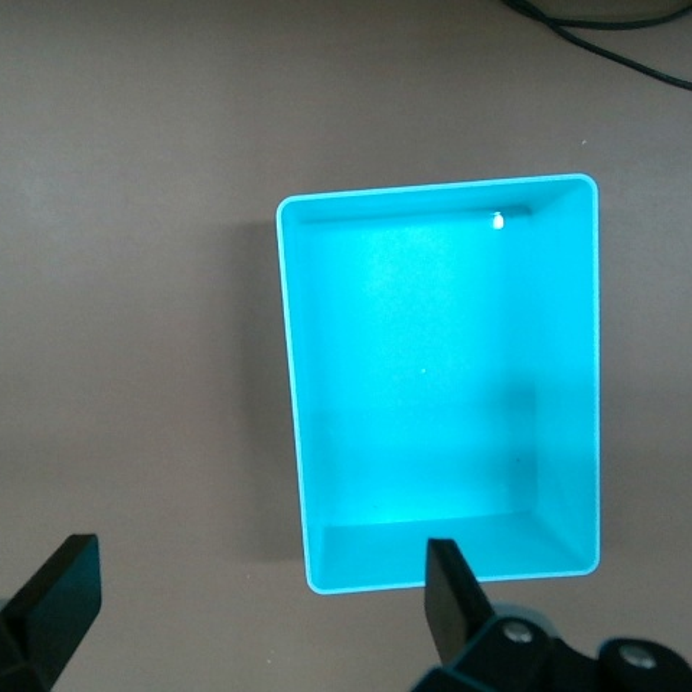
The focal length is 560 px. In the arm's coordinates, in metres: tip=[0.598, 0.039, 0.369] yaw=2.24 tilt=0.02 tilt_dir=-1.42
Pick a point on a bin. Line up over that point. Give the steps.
Bin: at (438, 381)
Going straight down, the gripper lands at: (293, 392)
Offset right in the picture ≈ 0.134 m
Offset up in the picture ≈ -0.011 m
Picture right, in the arm's axes = (cos(yaw), sin(yaw)) = (cos(2.24), sin(2.24)) = (-0.620, 0.784)
Picture up, in the arm's axes = (-sin(yaw), cos(yaw)) = (-0.784, -0.620)
Move = offset right · picture right + offset up · picture up = 0.134 · (-0.620, 0.784) + (-0.011) · (-0.784, -0.620) = (-0.074, 0.112) m
New position = tip + move = (0.598, 0.039) + (-0.074, 0.112) = (0.524, 0.151) m
Length of the move = √((-0.074)² + 0.112²) = 0.134 m
Lined up already (within 0.02 m)? 0.134 ≥ 0.02, so no
